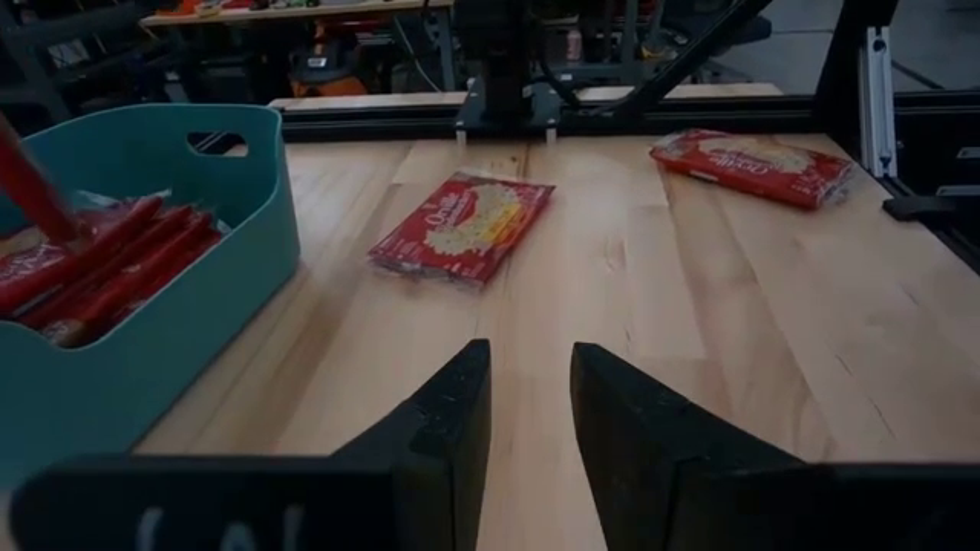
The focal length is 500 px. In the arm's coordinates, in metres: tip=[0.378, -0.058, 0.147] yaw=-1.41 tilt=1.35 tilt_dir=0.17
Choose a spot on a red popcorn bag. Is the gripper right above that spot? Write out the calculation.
Red popcorn bag: pixel (790, 175)
Spot straight below the gripper: below the image
Error right in the image ≈ 0.253 m
Error up in the image ≈ 0.343 m
Image right, in the arm's axes = (cos(yaw), sin(yaw)) = (cos(-1.41), sin(-1.41)) = (0.160, -0.987)
Image up, in the arm's axes = (-sin(yaw), cos(yaw)) = (0.987, 0.160)
Move = error right × image right + error up × image up = 0.253 × (0.160, -0.987) + 0.343 × (0.987, 0.160) = (0.379, -0.195) m
New position = tip + move = (0.378, -0.058) + (0.379, -0.195) = (0.757, -0.253) m
Length of the move = √(0.379² + (-0.195)²) = 0.426 m
Lined up (within 0.02 m)? 0.426 ≥ 0.02, so no
